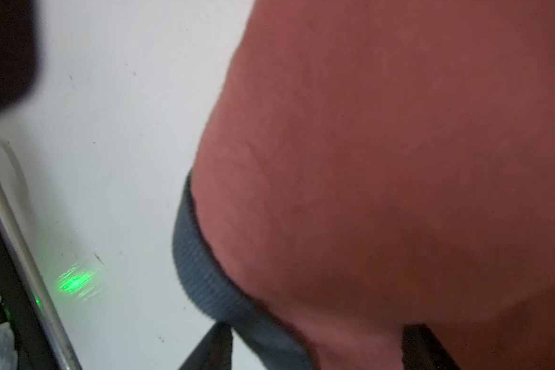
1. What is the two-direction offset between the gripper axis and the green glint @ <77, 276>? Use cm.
To line the gripper up with the green glint @ <77, 276> in its own frame, it should move 12.5 cm to the left and 4.1 cm down.
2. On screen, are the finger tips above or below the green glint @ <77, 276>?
The finger tips appear below the green glint @ <77, 276> in the image.
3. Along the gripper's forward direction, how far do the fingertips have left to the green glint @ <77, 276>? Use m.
It's 0.064 m.
